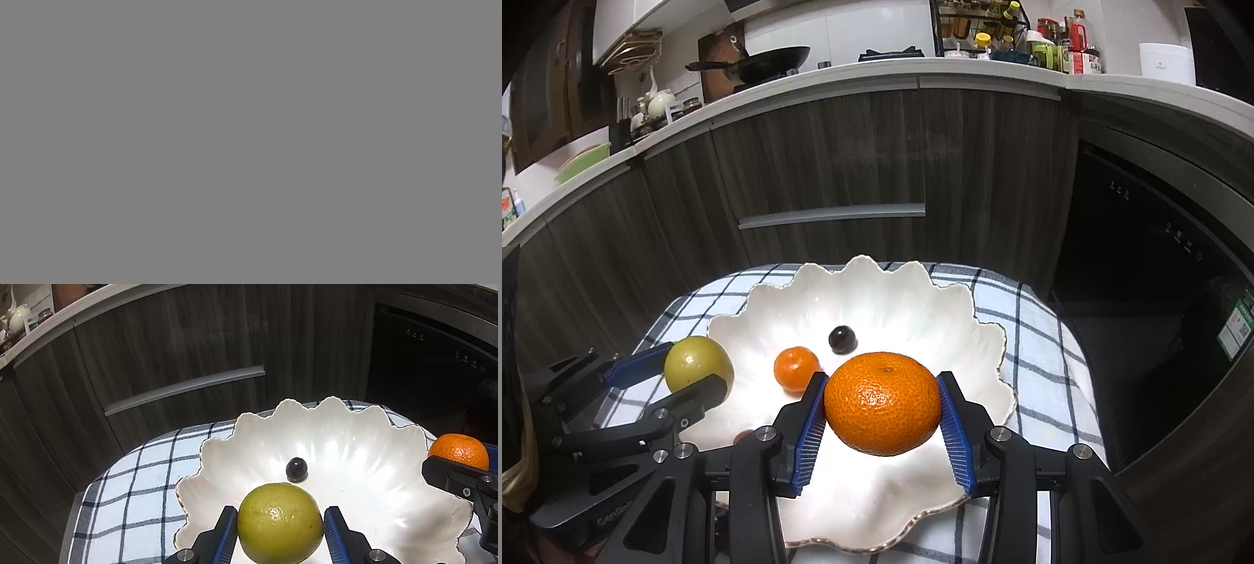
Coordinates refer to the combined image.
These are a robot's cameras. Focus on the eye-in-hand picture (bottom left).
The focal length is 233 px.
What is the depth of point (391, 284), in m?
0.52
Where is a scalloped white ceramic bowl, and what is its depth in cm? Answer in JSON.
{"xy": [397, 468], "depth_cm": 25.7}
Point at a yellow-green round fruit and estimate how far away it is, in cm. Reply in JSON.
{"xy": [280, 524], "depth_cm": 9.9}
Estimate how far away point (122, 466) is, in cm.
31.4
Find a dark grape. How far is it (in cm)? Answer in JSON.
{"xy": [297, 469], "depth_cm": 27.0}
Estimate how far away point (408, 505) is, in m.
0.23
